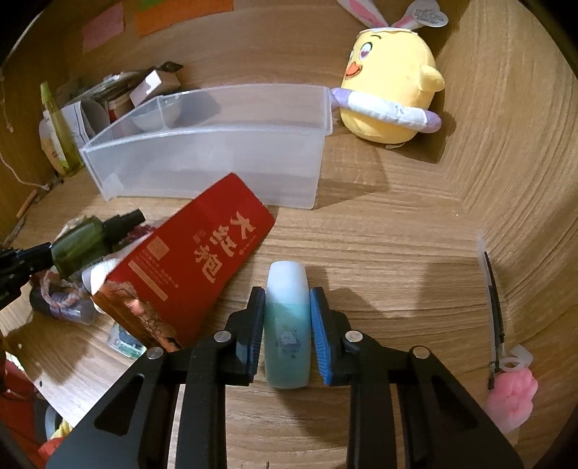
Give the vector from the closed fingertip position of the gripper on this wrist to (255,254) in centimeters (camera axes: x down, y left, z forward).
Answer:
(-2.6, 2.3, 3.0)

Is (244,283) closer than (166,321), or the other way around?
(166,321)

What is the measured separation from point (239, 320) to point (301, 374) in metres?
0.04

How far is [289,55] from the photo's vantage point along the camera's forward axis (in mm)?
282

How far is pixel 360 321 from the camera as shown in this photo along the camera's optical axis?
0.12 meters

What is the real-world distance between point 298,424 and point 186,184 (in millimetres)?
201

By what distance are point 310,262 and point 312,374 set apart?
76 mm

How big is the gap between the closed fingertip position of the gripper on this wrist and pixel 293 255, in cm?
3.9

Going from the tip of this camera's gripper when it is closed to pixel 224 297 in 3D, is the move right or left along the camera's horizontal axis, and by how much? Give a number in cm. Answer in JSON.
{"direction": "left", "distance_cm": 4.1}

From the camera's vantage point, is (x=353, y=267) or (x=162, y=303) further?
(x=353, y=267)

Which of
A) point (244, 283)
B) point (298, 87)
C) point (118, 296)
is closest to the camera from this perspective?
point (118, 296)

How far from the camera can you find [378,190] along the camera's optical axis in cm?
20.7

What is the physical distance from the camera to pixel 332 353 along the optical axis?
0.07 metres

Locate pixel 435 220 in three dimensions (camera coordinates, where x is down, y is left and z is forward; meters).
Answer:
(-0.018, -0.145, 0.181)

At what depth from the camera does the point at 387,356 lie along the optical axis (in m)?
0.07

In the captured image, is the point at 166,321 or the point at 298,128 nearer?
the point at 166,321

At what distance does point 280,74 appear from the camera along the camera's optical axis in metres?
0.31

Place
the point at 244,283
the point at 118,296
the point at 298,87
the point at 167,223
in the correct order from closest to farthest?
the point at 118,296 → the point at 167,223 → the point at 244,283 → the point at 298,87

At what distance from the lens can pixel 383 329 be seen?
0.12 m

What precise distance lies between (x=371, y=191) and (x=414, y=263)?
8.8 centimetres

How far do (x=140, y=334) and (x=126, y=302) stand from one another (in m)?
0.02

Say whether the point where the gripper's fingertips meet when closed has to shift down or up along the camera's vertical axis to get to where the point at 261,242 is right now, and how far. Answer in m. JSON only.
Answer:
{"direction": "up", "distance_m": 0.034}

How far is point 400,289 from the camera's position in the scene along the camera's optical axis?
13.8cm

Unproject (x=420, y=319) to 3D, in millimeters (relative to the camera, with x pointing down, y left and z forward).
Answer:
(54, -90, 122)

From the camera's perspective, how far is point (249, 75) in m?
0.32

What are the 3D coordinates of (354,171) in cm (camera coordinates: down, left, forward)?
(-7.5, -7.6, 22.9)

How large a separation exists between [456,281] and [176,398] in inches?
7.66
